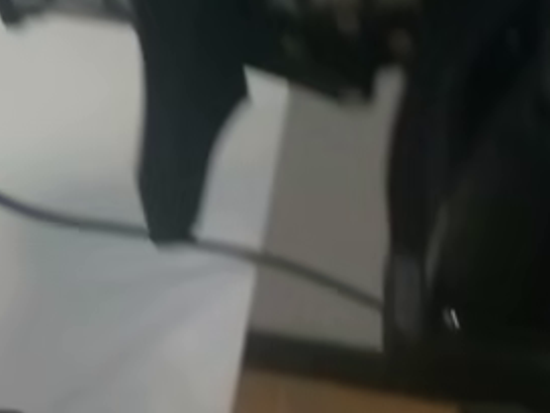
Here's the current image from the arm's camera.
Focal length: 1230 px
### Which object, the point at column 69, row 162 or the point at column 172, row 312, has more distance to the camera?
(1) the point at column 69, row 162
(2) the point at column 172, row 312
(1)

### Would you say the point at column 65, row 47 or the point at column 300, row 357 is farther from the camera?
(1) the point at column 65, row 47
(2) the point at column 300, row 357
(2)

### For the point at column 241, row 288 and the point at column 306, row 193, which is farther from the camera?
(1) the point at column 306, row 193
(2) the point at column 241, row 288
(1)

